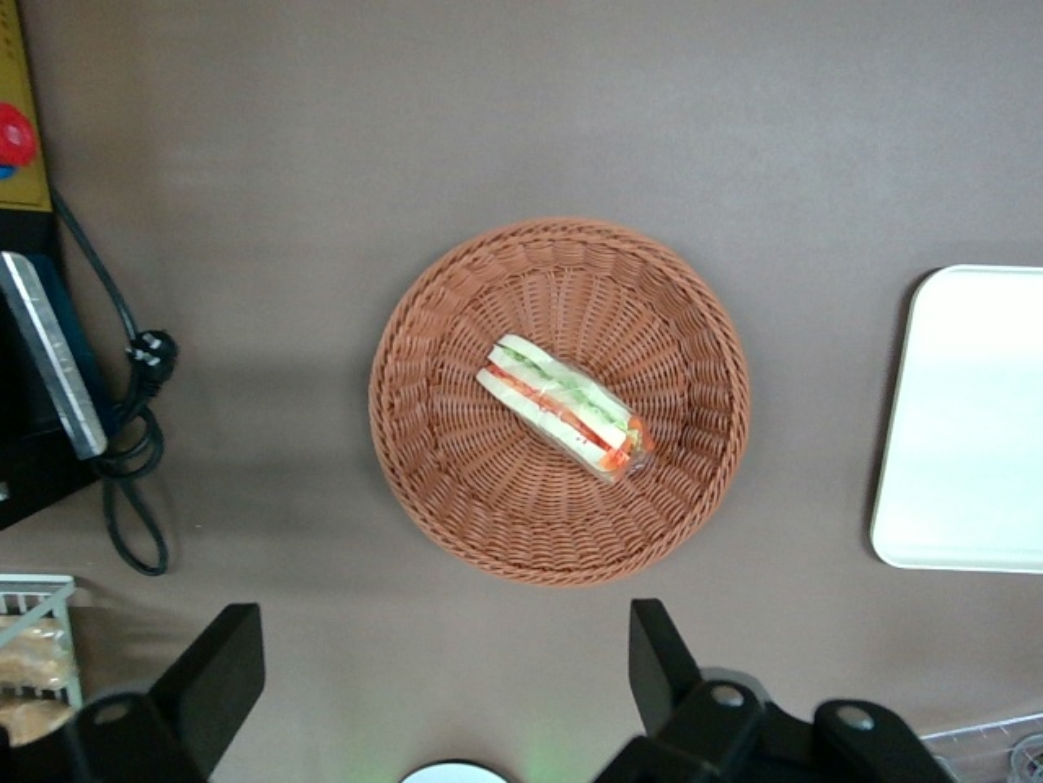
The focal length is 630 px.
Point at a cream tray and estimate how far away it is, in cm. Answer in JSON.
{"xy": [970, 424], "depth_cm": 53.2}
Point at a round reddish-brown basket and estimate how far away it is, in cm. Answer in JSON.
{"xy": [457, 475], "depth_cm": 54.6}
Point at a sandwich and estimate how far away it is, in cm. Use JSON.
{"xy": [566, 403], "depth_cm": 43.7}
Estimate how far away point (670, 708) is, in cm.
11.2
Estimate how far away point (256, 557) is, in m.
0.583
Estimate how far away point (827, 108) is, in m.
0.479
